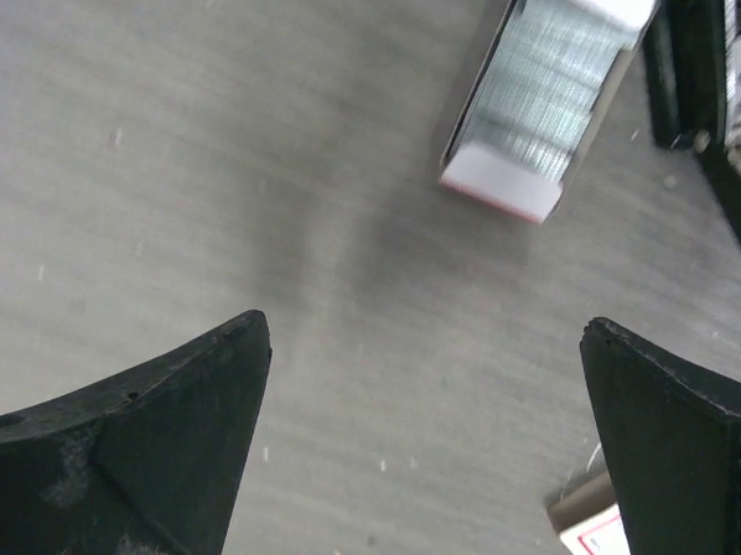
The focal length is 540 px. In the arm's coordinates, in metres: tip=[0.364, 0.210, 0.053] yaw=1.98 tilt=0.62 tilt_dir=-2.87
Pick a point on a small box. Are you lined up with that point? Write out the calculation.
Small box: pixel (581, 3)
Where the gripper would land if it went straight down: (414, 287)
Offset right in the image ≈ 0.045 m
Offset up in the image ≈ 0.088 m
Image right, in the arm's axes = (cos(yaw), sin(yaw)) = (cos(1.98), sin(1.98)) = (-0.398, 0.917)
Image up, in the arm's axes = (-sin(yaw), cos(yaw)) = (-0.917, -0.398)
Move = offset right × image right + offset up × image up = 0.045 × (-0.398, 0.917) + 0.088 × (-0.917, -0.398) = (-0.099, 0.006) m
Goal = tip + move = (0.364, 0.210) + (-0.099, 0.006) = (0.265, 0.216) m
Length of the move = √((-0.099)² + 0.006²) = 0.099 m
Lined up (within 0.02 m)? 0.099 ≥ 0.02, so no
